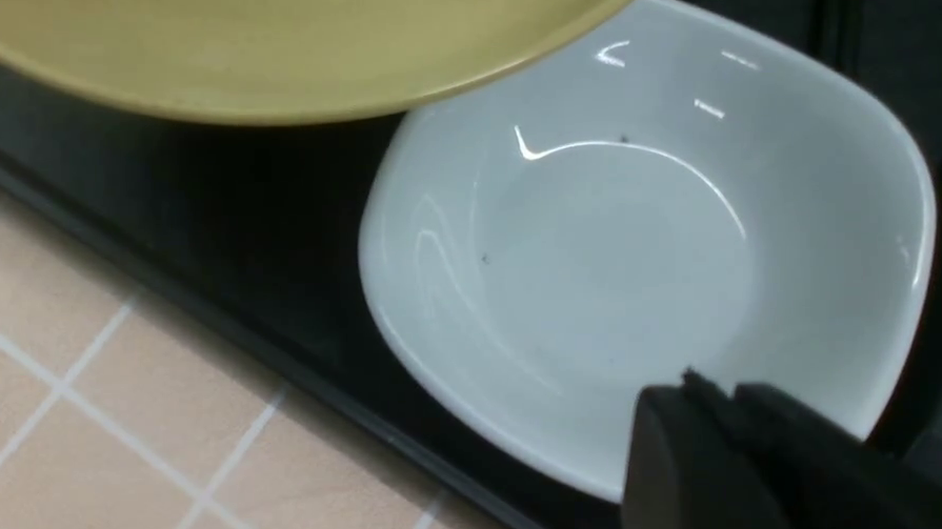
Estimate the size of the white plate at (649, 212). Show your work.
True size ≈ 12.9 cm
Edges: (396, 136), (901, 368)
Size in pixels = √((901 - 396)² + (368 - 136)²) = 556 px
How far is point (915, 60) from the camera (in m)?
0.277
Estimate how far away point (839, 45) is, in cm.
27.7
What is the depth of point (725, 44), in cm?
24.9
